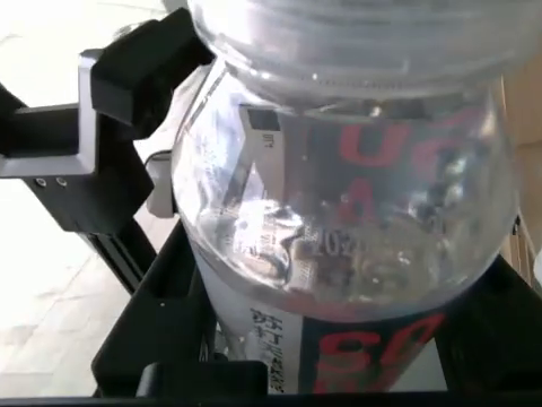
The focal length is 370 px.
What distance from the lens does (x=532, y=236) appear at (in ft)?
2.166

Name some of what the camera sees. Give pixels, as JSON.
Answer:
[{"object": "slick bottle", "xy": [350, 204]}]

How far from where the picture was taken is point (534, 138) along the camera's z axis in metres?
0.793

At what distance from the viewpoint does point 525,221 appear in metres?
0.692

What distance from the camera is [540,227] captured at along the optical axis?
0.667 m
